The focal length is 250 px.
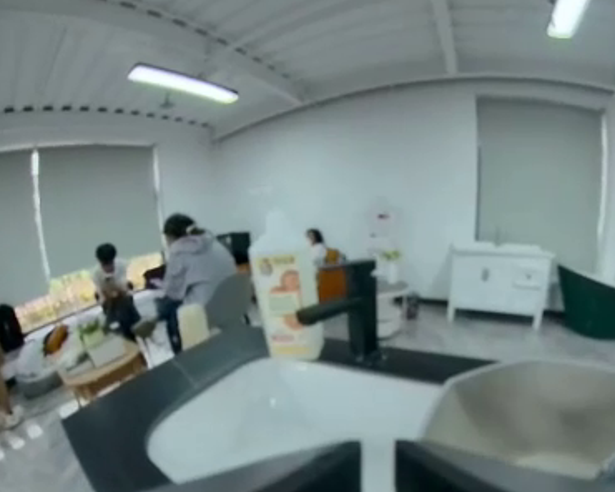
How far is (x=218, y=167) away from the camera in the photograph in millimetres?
4287

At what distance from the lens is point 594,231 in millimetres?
1696

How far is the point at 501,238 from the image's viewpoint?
228.0 cm

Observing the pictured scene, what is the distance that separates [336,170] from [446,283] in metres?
1.944

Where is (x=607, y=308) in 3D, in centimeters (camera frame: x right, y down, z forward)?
(239.7, 32.1, 108.7)

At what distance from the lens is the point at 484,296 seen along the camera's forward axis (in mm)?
1995

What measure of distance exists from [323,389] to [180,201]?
408.0cm

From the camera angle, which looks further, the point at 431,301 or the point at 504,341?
the point at 431,301

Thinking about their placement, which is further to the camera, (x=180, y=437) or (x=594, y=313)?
(x=594, y=313)

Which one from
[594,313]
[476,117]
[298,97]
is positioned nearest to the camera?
[594,313]

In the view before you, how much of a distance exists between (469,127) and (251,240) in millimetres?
3275

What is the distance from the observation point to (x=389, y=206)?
290.3 centimetres

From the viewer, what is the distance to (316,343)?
1.459 ft

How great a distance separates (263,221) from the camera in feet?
12.737

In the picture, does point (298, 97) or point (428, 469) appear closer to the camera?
point (428, 469)

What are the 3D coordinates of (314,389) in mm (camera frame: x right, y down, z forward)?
(4, 262, 414)

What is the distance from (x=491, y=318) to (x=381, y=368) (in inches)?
95.54

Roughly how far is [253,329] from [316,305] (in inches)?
13.40

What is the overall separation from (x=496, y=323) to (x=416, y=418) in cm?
232.3

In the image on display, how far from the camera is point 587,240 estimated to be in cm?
173.9

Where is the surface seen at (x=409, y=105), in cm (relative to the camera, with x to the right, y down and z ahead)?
(108.5, -170.7, 274.4)

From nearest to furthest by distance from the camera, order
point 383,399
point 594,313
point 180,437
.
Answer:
1. point 180,437
2. point 383,399
3. point 594,313

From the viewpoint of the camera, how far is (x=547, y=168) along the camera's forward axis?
6.565ft
